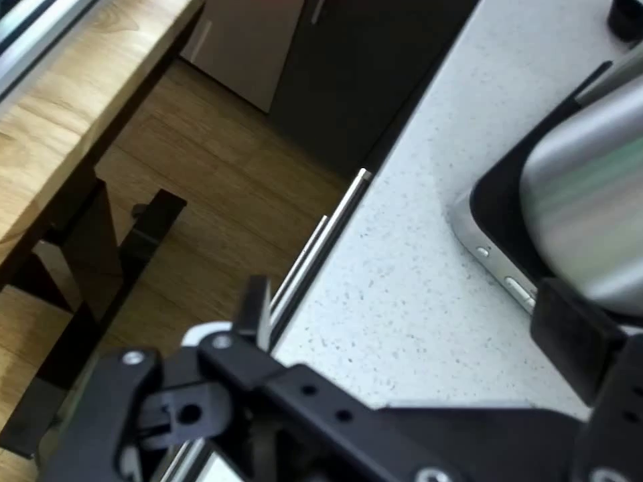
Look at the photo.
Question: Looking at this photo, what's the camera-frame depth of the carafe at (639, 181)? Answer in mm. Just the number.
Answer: 285

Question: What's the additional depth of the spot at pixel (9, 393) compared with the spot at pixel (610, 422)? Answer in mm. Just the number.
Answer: 949

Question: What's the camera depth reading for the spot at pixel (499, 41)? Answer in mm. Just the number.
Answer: 481

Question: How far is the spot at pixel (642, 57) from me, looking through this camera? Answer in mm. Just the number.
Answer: 368

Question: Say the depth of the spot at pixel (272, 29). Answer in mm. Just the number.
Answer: 1102

